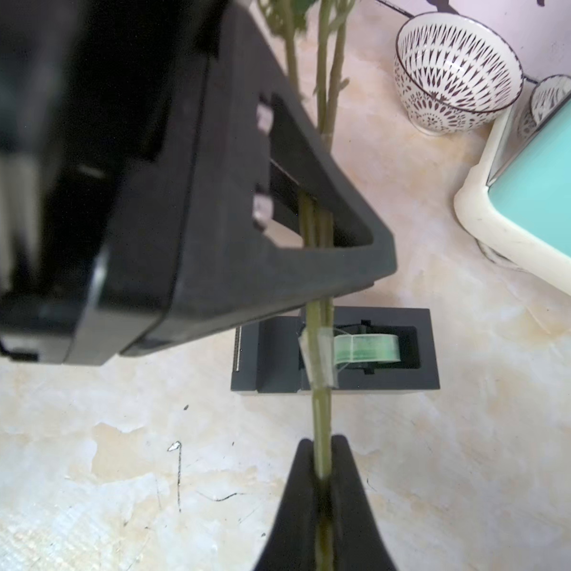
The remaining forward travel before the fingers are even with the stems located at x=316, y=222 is 1.4 inches.
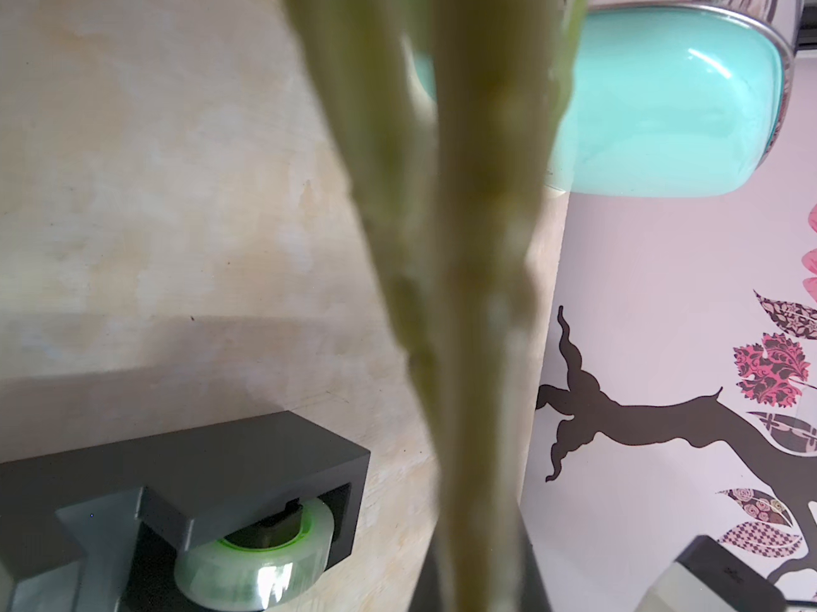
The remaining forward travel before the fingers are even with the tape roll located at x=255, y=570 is 0.5 inches.
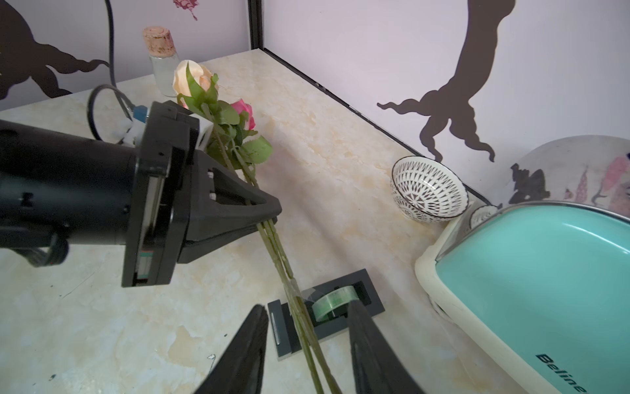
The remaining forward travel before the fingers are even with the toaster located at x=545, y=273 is 3.0 inches.
